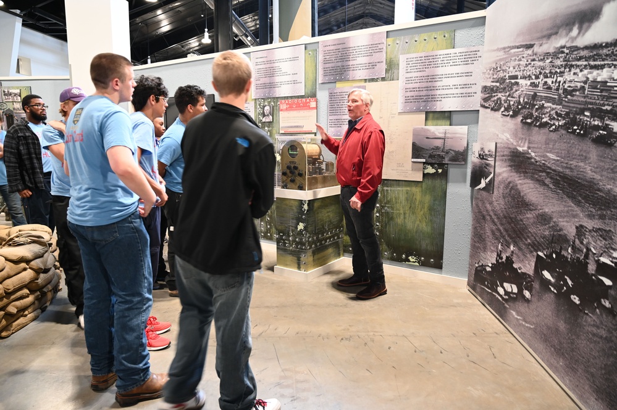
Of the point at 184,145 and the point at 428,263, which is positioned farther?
the point at 428,263

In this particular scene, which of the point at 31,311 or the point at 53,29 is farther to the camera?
the point at 53,29

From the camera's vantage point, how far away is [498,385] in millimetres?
2256

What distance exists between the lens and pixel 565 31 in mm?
2281

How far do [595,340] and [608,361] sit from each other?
113mm

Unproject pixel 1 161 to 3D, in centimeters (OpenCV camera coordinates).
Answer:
(-393, -56, 506)

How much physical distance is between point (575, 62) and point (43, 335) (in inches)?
151

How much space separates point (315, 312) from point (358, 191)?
1062mm

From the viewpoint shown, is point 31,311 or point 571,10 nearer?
point 571,10

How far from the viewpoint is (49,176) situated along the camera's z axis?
420 centimetres

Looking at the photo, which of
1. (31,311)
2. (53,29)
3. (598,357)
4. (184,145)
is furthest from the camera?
(53,29)

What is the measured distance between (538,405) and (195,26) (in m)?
14.7

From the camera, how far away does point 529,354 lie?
2.59 meters

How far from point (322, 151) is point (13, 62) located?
9878 millimetres

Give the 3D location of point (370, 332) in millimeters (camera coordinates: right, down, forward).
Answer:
(452, 936, 2896)

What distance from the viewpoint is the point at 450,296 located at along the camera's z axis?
11.8 ft

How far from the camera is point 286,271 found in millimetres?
4152

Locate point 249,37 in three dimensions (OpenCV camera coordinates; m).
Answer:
(-1.97, -5.58, 13.16)

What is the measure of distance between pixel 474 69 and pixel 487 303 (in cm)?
206

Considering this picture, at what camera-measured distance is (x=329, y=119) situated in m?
4.52

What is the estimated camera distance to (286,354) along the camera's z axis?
2586 millimetres

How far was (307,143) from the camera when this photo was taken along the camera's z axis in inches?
155

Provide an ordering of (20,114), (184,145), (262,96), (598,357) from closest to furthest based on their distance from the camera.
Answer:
(184,145) < (598,357) < (262,96) < (20,114)
